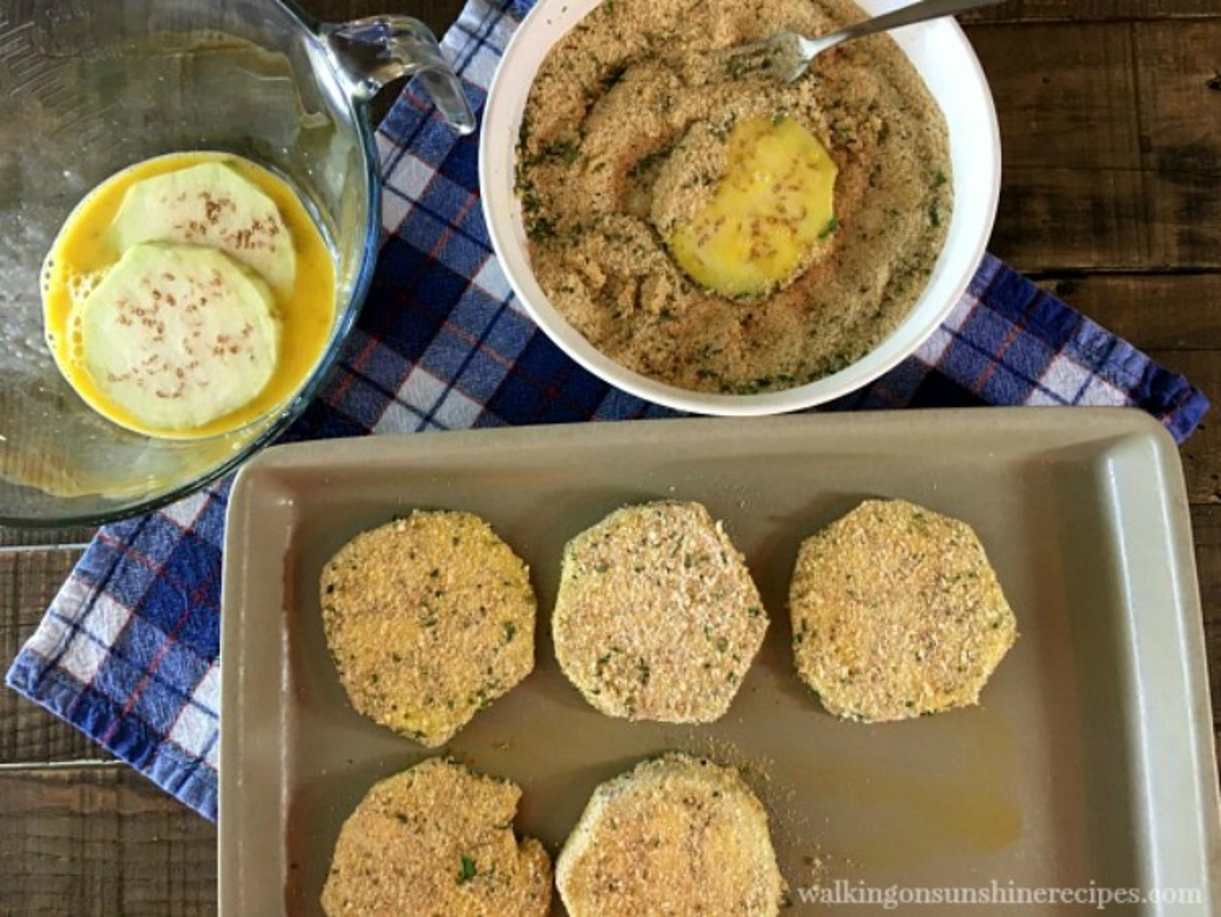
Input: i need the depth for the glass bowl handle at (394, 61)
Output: 61.6 centimeters
